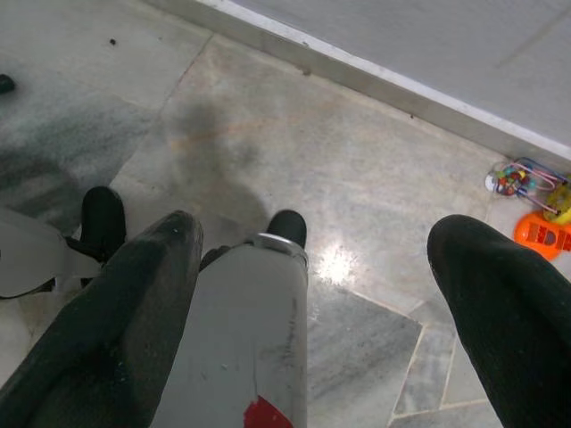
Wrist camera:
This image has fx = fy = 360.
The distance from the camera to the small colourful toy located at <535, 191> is 62.0 cm.
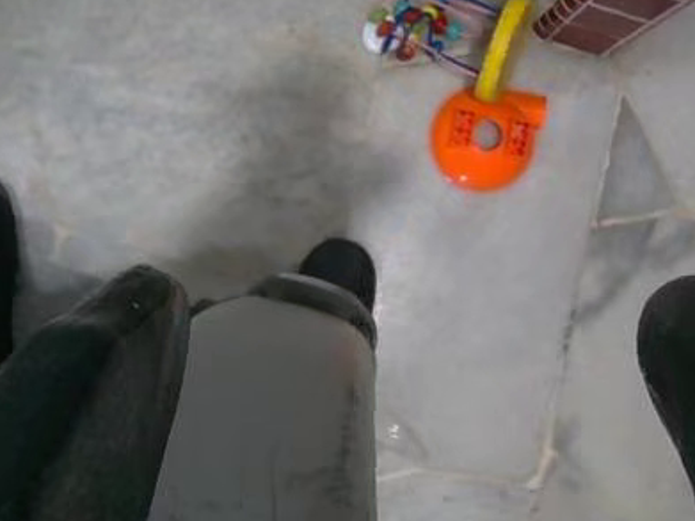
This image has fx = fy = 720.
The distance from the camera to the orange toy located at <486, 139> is 59.3 cm.
